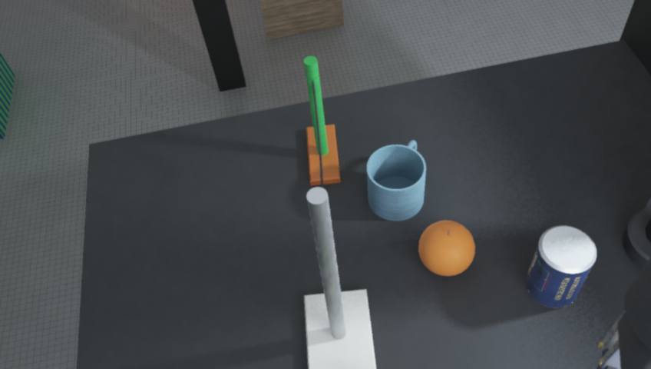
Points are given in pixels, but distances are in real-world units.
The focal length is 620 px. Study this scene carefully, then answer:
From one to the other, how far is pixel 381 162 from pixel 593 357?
42.1cm

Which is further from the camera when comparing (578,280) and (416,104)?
(416,104)

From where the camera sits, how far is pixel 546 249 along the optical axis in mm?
833

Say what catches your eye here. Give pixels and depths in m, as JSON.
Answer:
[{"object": "can", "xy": [560, 266], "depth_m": 0.816}, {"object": "mug", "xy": [396, 175], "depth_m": 1.058}]

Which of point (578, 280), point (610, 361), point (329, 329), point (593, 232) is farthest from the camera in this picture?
point (593, 232)

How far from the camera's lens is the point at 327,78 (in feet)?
6.88

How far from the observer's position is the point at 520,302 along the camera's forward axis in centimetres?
90.8

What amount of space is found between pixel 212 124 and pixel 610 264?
0.72m

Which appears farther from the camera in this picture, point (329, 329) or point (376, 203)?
point (376, 203)

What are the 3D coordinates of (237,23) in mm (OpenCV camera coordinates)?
(-325, -596, 2311)

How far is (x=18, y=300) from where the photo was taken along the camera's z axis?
168.0cm

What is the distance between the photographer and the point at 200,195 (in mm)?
1074

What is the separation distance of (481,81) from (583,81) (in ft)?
0.61

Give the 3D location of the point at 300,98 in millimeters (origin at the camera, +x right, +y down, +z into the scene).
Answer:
(-82, -281, 2050)

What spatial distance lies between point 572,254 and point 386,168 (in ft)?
1.09

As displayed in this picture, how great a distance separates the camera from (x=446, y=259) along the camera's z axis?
0.89m

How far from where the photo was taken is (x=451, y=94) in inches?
46.03

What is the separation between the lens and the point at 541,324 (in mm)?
885
